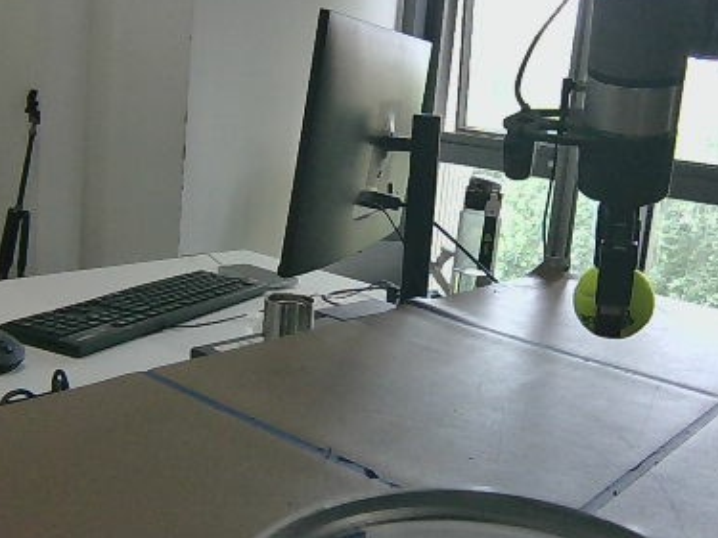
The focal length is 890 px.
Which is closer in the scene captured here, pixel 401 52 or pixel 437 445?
pixel 437 445

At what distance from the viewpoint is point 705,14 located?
2.047 ft

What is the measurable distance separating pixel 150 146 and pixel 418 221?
143.6 cm

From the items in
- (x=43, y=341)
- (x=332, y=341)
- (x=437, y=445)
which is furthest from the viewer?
(x=43, y=341)

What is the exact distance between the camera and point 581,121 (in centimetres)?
68.4

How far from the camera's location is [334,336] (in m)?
0.966

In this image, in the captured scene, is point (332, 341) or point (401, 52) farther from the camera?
point (401, 52)

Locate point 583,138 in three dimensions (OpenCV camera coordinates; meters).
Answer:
(0.171, -0.099, 0.671)

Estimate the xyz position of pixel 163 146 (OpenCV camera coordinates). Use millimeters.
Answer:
(-539, -340, 2476)

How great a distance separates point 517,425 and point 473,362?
6.60 inches

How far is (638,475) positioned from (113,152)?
7.146 ft

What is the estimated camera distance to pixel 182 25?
2.381 metres

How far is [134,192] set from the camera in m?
2.561

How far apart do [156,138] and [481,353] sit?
5.742 feet

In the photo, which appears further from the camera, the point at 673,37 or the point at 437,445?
the point at 437,445

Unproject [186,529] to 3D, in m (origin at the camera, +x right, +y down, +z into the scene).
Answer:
(-0.103, 0.157, 0.547)

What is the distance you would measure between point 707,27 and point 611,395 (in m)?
0.370

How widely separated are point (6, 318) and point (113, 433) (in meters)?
0.663

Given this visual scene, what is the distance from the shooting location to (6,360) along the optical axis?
106.3 cm

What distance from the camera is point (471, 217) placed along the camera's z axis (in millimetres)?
1430

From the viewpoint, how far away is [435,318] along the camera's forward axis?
3.522 ft

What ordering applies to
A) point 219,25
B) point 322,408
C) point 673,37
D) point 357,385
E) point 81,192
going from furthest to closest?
1. point 81,192
2. point 219,25
3. point 357,385
4. point 322,408
5. point 673,37

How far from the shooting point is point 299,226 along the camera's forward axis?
105.7 cm
